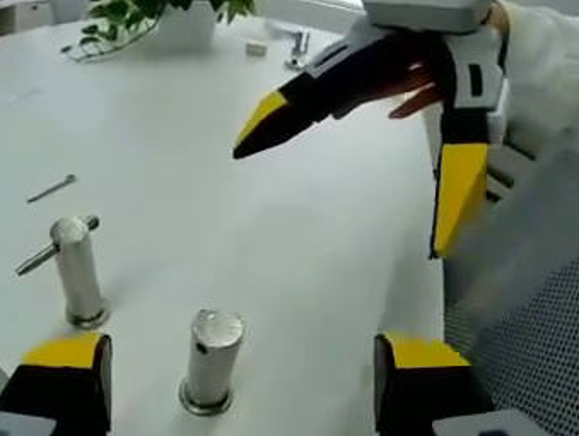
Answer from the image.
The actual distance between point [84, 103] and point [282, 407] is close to 44.7 cm.
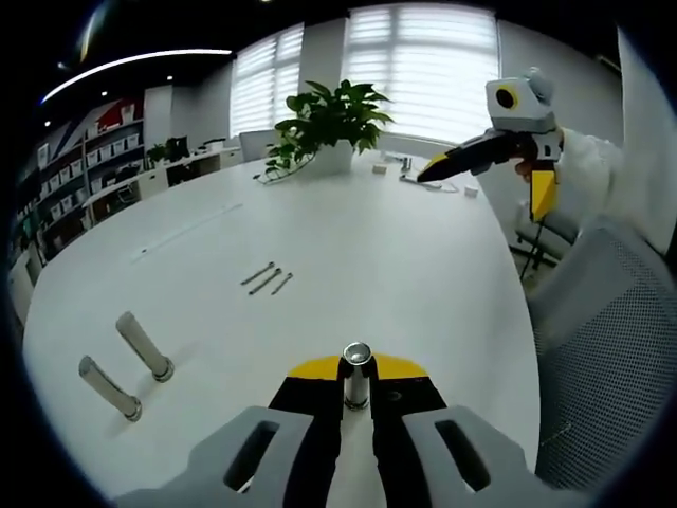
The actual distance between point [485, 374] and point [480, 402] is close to 3.0 cm.
